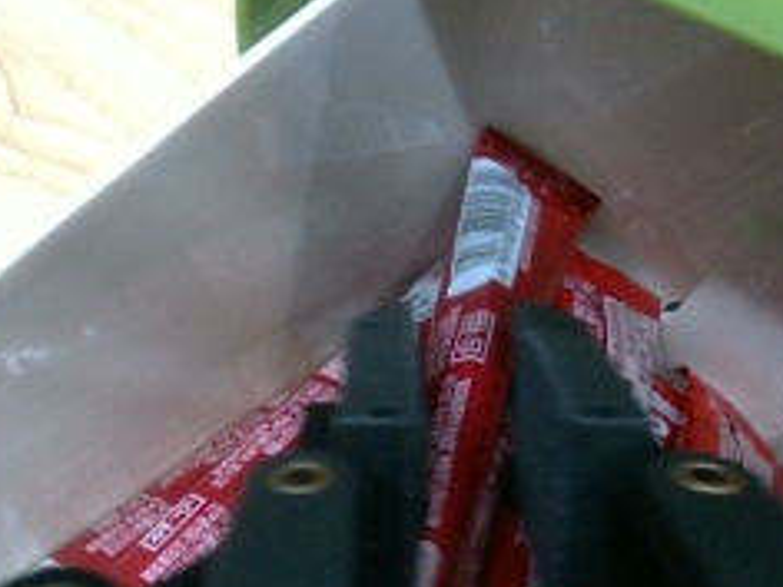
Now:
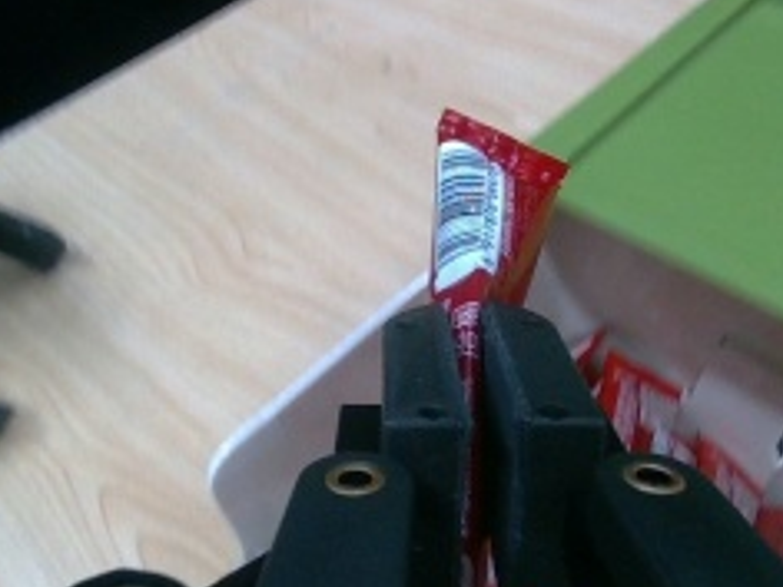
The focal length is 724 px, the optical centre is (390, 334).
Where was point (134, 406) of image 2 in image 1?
out of view
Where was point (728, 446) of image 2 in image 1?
[728, 388]
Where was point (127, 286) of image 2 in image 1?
out of view
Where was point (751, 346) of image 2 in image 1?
out of view
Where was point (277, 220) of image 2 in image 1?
[62, 60]
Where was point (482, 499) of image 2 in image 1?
on the gripper
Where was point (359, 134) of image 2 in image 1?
out of view
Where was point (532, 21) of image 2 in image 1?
out of view
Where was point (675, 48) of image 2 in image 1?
out of view
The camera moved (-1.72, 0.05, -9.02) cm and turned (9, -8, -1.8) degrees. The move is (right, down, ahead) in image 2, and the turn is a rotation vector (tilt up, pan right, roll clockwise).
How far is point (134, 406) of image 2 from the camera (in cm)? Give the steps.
Match in image 1: out of view, so can't triangulate
Estimated depth ~ 30.4 cm
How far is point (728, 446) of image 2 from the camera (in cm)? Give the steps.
Match in image 1: (728, 388)
Lens distortion: small
Corrected for the turn = (728, 388) rotated by (-9, 8, 1.8) degrees = (868, 528)
Parallax in x = 868 - 728 = 140 px
Pixels from centre = 868 - 390 = 478 px
Depth = (focal length * move right - pixels from centre * move ahead) / parallax = (724 * (-1.72) - 478 * (-9.02)) / 140 = (-1245.28 - (-4311.56)) / 140 = 3066.28 / 140 = 21.9 cm
